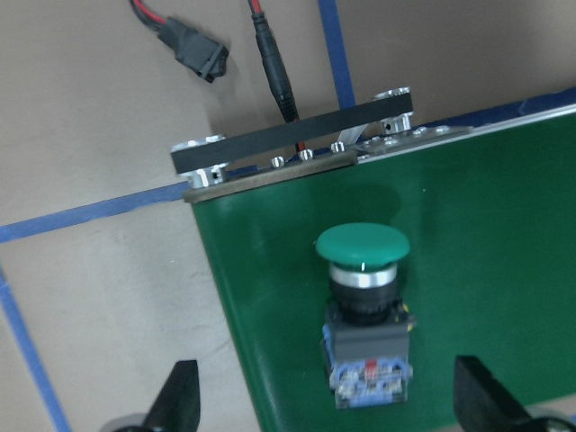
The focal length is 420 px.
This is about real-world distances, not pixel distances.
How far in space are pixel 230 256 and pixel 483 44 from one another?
0.195 m

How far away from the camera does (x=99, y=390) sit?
0.927ft

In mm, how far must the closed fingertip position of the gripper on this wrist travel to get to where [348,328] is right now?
27

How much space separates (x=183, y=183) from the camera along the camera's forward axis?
0.836ft

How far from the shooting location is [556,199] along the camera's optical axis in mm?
199

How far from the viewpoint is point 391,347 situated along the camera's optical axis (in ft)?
0.601

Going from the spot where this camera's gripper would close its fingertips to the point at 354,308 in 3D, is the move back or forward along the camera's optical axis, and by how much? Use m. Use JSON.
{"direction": "forward", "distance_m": 0.023}

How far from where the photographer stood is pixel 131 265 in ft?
0.868

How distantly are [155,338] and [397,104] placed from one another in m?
0.209

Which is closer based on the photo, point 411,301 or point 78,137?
point 411,301

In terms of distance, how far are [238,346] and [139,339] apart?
103 mm

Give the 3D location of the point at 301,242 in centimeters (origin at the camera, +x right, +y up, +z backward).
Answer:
(0.5, -1.2, -19.4)

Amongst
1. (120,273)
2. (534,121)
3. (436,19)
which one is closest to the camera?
(534,121)

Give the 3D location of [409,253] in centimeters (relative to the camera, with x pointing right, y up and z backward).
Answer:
(5.7, -1.7, -19.9)

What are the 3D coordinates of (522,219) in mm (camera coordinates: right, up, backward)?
(111, -1, -200)

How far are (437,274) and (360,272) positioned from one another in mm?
48

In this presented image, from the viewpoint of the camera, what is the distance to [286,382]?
0.209 metres

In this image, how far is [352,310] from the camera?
18.4 centimetres

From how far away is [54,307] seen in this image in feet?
0.878

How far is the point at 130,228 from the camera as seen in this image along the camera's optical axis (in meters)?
0.259

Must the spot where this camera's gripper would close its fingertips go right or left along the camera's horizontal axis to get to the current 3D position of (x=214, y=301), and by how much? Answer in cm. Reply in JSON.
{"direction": "left", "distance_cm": 6.2}

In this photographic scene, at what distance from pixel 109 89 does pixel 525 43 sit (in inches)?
9.72

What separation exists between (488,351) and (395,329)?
68 millimetres

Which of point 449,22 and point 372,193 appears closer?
point 372,193

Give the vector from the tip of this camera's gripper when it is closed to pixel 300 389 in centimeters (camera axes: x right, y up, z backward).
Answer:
(-0.8, -2.9, -5.1)

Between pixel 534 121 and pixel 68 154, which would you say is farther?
pixel 68 154

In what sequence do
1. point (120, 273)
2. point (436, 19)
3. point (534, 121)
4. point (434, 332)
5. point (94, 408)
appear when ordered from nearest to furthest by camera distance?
point (534, 121)
point (434, 332)
point (436, 19)
point (120, 273)
point (94, 408)
